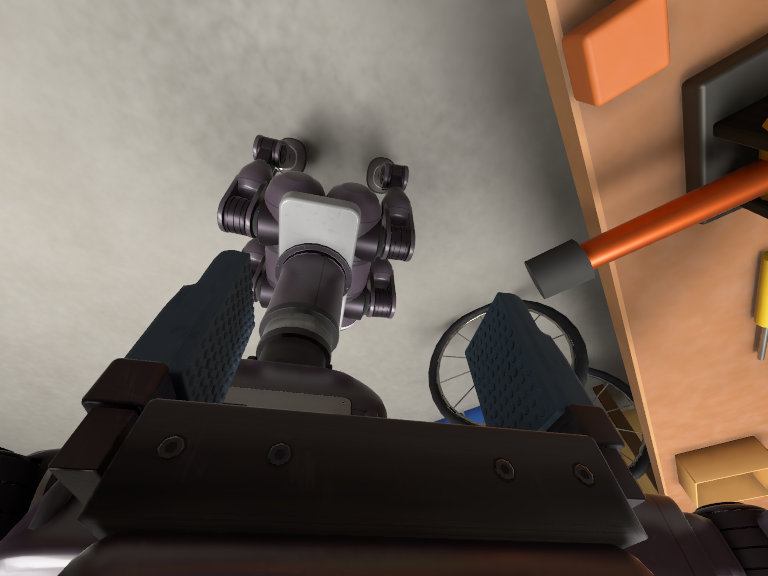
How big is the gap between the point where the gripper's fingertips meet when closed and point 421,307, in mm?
1595

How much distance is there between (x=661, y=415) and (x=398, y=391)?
1.556 meters

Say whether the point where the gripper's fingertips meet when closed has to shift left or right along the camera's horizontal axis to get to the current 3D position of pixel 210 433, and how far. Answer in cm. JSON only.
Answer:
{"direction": "left", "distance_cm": 2.6}

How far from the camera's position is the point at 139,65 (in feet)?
3.357

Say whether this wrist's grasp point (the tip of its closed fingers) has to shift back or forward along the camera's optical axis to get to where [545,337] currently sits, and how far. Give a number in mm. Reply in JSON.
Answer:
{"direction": "back", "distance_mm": 22}

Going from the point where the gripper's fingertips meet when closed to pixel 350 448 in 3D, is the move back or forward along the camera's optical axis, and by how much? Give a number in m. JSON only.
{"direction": "back", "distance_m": 0.072}

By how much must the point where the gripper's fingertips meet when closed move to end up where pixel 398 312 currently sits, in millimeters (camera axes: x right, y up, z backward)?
(84, -125, -1596)

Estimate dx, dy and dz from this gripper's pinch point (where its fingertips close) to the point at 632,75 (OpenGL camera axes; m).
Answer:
(0.248, 0.216, -0.177)

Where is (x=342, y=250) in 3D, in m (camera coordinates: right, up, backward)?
(-0.103, 0.093, -0.782)

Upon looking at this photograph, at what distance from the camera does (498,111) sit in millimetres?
1136

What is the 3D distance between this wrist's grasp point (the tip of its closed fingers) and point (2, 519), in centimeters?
38.8

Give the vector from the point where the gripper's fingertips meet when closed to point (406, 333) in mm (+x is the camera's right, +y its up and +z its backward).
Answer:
(135, -255, -1700)

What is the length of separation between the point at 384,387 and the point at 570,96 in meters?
2.014

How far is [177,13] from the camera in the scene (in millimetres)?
948

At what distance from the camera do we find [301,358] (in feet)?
1.792

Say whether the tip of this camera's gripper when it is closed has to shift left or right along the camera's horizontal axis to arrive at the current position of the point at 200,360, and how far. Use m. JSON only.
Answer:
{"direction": "left", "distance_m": 0.042}

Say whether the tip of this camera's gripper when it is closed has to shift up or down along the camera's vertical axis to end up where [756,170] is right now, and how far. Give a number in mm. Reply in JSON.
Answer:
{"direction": "up", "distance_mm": 130}

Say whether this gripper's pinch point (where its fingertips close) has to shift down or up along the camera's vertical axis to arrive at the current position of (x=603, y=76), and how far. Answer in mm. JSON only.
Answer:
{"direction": "up", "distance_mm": 215}

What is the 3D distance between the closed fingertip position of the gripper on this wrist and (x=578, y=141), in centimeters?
41.0

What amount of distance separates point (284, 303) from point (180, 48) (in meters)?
0.986
